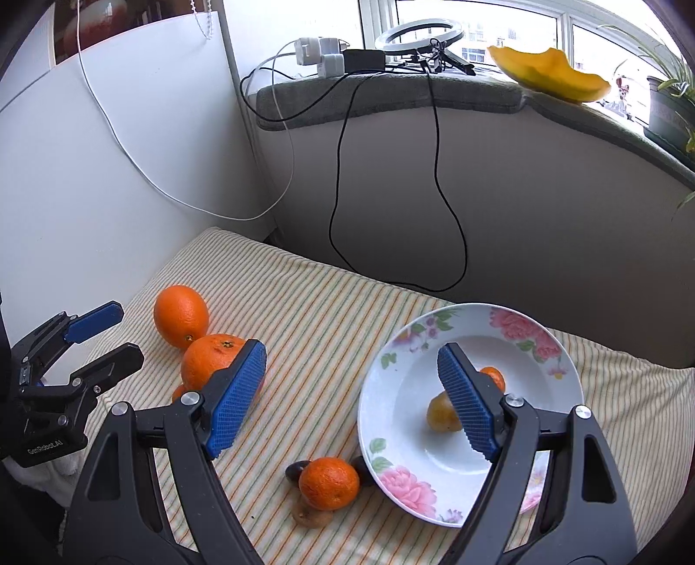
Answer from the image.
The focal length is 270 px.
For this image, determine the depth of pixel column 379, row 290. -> 10.8 in
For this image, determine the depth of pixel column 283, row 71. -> 16.3 in
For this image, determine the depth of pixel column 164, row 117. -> 11.2 in
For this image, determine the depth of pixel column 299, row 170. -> 17.6 in
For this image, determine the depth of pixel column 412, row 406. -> 7.1 in
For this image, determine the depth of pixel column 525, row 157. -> 10.0 in
